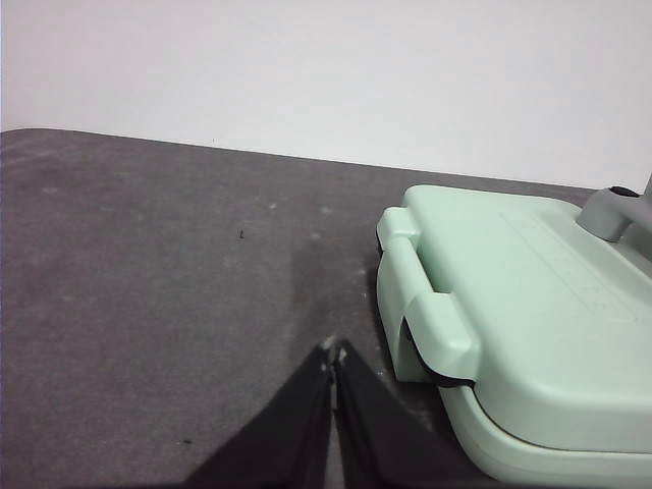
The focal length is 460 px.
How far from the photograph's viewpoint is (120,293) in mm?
353

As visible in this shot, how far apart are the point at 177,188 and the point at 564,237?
41.3 cm

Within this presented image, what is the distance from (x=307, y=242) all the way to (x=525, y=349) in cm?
28.0

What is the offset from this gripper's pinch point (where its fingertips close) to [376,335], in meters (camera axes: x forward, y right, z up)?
(0.229, 0.032, -0.040)

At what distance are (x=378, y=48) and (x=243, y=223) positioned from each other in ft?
1.147

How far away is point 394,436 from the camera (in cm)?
7.6

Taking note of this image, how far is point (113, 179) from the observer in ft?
1.780

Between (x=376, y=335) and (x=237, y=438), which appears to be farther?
(x=376, y=335)

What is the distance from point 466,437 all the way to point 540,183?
0.623m

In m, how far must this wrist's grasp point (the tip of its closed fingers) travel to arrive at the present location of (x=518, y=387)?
0.121

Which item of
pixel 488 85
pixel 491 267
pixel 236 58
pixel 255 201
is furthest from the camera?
pixel 488 85

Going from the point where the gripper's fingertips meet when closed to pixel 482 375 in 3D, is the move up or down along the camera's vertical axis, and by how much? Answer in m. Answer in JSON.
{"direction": "down", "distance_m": 0.034}

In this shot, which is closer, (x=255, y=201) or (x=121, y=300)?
(x=121, y=300)

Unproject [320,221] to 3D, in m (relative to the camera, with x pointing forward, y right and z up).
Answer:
(0.519, -0.015, 0.026)

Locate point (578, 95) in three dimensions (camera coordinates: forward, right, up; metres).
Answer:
(0.714, 0.375, 0.230)

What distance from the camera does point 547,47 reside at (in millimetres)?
678

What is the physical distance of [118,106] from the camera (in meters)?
0.669

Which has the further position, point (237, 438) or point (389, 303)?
point (389, 303)

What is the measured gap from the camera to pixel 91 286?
356mm

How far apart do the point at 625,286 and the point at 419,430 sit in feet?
0.884

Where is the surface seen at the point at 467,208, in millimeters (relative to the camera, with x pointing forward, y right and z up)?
(374, 108, 30)

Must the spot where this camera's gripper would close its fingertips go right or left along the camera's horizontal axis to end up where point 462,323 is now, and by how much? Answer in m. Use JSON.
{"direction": "right", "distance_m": 0.067}

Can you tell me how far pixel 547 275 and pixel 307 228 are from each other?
26.7 cm

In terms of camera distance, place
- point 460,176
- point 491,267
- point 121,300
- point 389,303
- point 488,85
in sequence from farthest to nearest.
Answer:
point 460,176 → point 488,85 → point 121,300 → point 389,303 → point 491,267

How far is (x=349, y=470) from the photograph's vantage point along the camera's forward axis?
99mm

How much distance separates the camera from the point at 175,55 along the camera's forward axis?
0.645 metres

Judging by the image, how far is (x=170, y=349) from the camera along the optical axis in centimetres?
30.8
